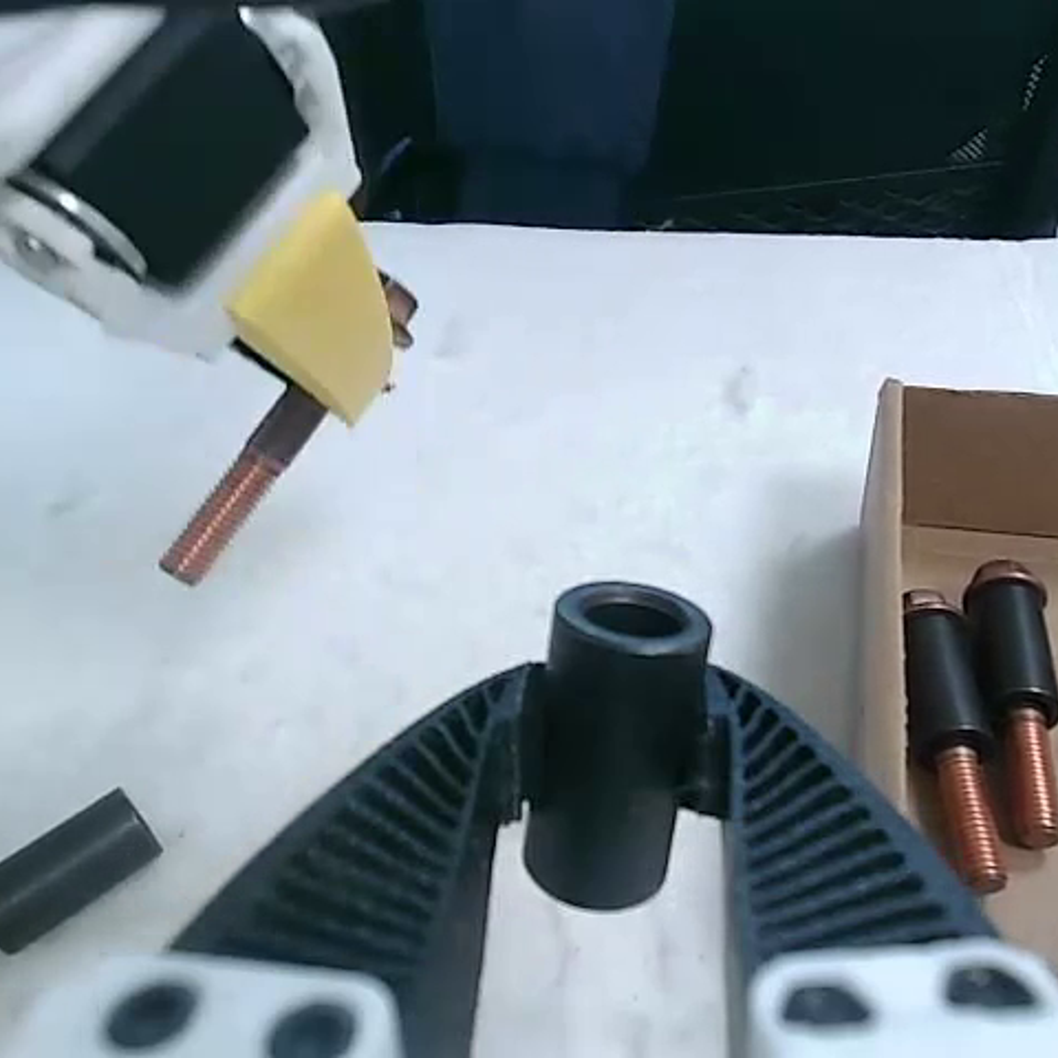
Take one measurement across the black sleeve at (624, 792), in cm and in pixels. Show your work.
Actual size ~ 4.4 cm
Opposite edges: (624, 583), (624, 909)
Apparent size = 909 - 583 = 326 px
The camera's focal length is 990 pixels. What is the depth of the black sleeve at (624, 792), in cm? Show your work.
Distance = focal length * actual size / apparent size = 990 * 4.4 / 326 = 13.4 cm
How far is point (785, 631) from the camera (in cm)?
28.4
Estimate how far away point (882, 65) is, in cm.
65.1
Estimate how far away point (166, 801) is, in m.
0.24
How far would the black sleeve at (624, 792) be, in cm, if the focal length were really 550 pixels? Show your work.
Distance = focal length * actual size / apparent size = 550 * 4.4 / 326 = 7.4 cm
